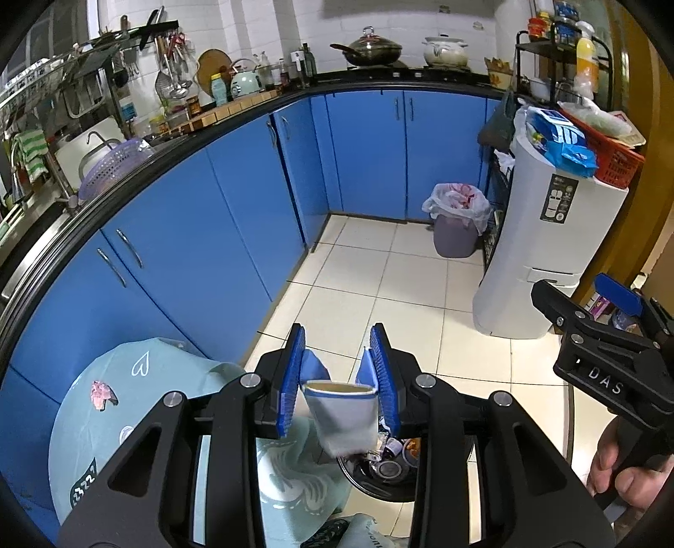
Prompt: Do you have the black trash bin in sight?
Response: yep

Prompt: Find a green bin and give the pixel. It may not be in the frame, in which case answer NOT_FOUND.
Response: NOT_FOUND

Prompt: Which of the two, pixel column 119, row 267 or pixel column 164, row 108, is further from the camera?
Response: In this photo, of pixel column 119, row 267 and pixel column 164, row 108, the more distant one is pixel column 164, row 108.

